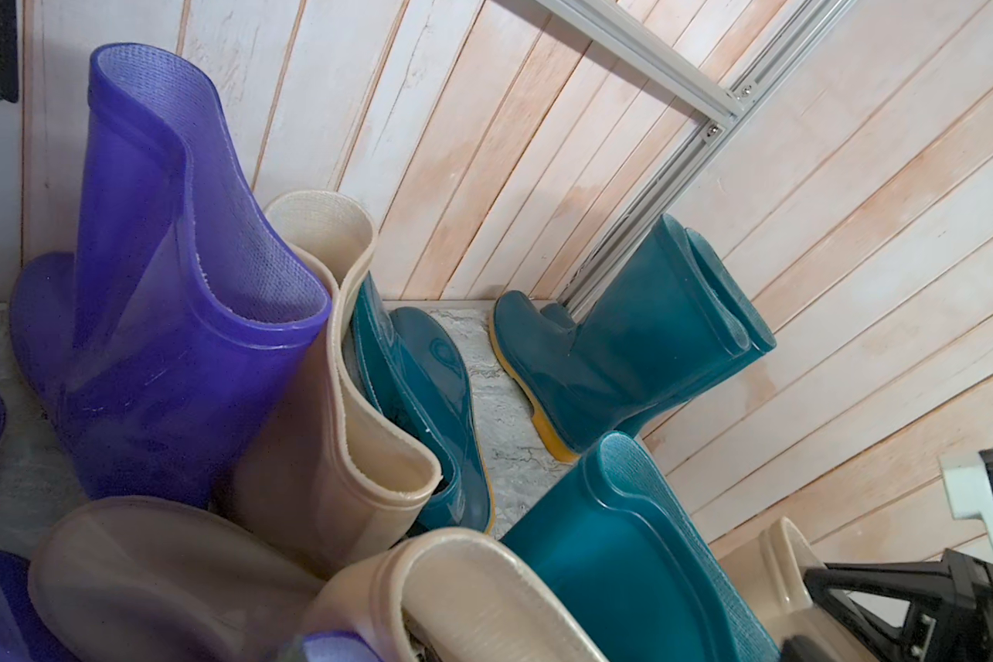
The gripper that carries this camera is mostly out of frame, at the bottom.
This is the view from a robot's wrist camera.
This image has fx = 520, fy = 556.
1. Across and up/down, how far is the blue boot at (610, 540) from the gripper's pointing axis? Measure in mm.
Move the gripper 38 mm right and 124 mm down.
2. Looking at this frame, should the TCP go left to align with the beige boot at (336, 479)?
Yes
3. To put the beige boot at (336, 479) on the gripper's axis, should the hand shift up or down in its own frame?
Move the gripper down.
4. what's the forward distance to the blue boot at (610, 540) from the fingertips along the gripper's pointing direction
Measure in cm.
About 15.5 cm, forward only.
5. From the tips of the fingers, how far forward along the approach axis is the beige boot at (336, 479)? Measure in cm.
The beige boot at (336, 479) is 10.4 cm ahead.
